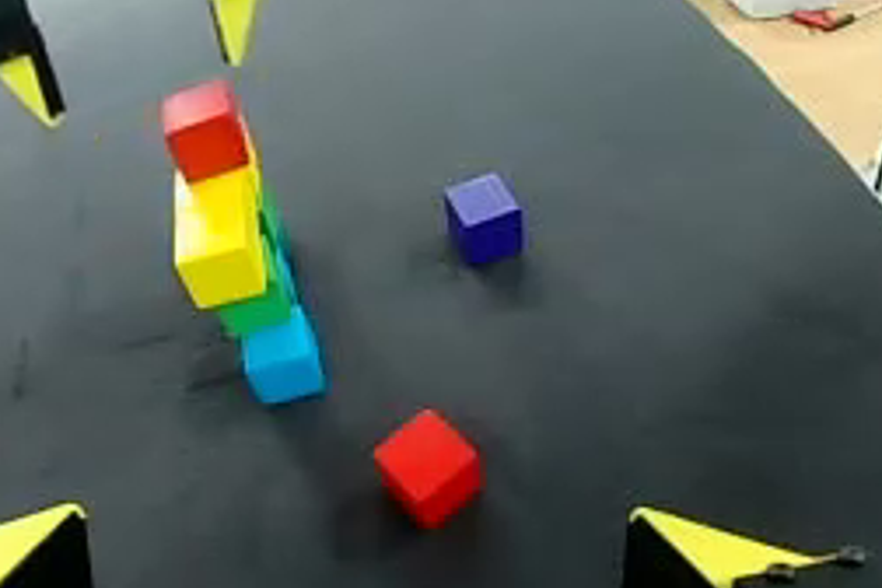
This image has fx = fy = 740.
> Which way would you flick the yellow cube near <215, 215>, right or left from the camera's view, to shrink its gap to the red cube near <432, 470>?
Right
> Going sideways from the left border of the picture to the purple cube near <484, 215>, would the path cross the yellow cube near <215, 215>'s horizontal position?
Yes
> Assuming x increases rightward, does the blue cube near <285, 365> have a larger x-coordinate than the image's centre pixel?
No
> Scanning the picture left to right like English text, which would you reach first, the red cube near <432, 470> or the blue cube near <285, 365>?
The blue cube
